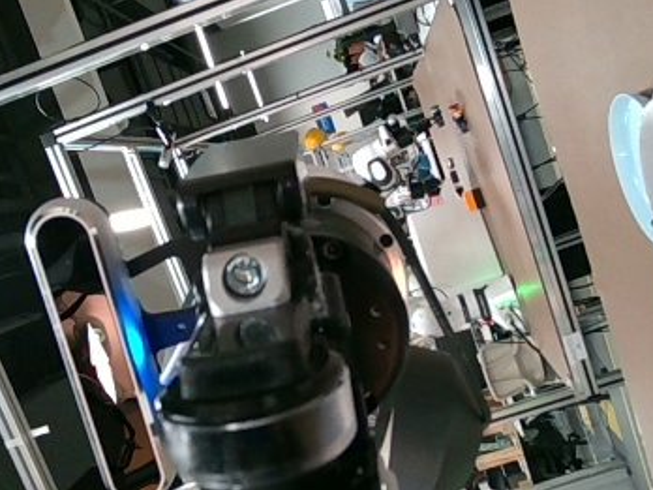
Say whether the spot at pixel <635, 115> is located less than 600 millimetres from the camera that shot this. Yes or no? no
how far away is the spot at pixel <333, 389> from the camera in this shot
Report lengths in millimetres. approx. 127 millimetres
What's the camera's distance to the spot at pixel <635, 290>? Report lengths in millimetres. approx. 1068 millimetres
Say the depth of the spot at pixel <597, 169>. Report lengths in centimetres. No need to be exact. approx. 107 centimetres
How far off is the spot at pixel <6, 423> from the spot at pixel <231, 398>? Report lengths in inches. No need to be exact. approx. 58 inches
